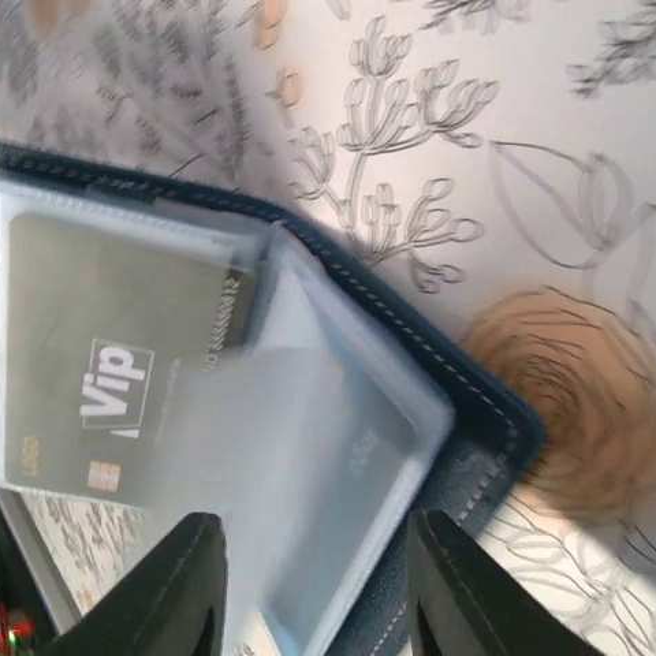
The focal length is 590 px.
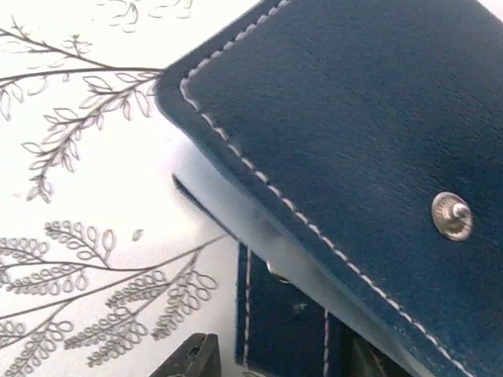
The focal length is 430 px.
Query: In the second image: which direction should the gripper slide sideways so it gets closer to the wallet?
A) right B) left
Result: A)
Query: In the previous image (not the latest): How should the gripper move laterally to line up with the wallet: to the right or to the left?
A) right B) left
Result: A)
